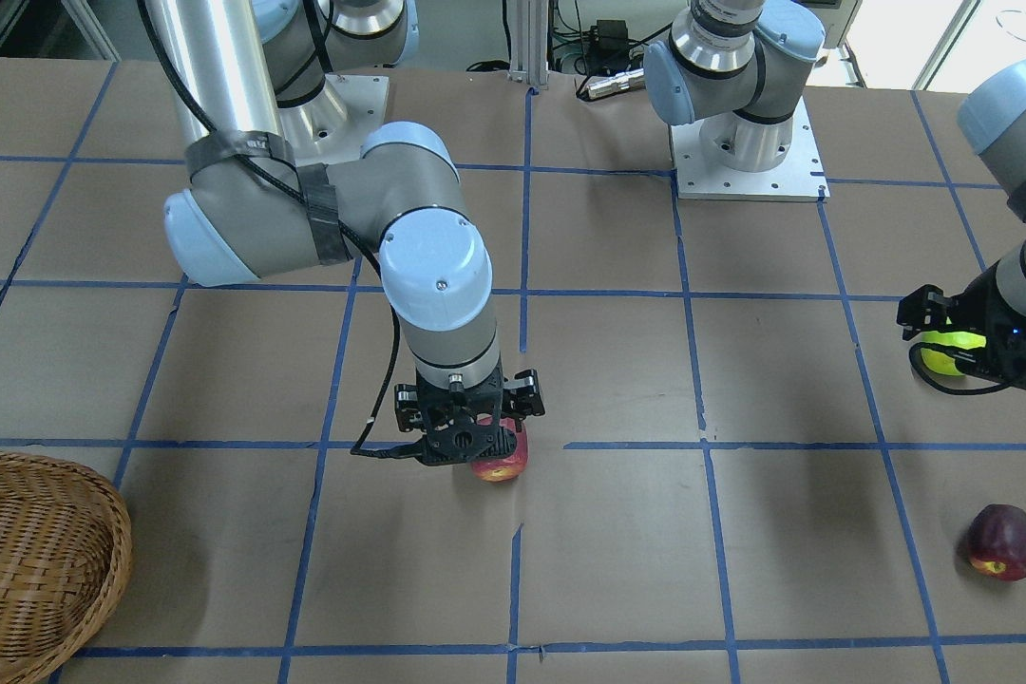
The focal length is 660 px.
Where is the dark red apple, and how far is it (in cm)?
(1002, 544), 74.9 cm
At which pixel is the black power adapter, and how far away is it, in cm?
(608, 52), 224.3 cm
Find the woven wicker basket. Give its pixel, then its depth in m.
(47, 543), 0.748 m
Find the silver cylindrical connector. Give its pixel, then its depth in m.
(625, 81), 1.174 m
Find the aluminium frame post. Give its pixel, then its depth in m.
(529, 19), 1.088 m
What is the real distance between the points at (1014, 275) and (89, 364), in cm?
107.4
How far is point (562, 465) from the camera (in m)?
0.840
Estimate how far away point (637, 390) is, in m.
0.901
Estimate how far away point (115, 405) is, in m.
0.857
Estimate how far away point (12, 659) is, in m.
0.688
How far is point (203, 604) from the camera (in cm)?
74.3
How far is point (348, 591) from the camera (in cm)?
75.5
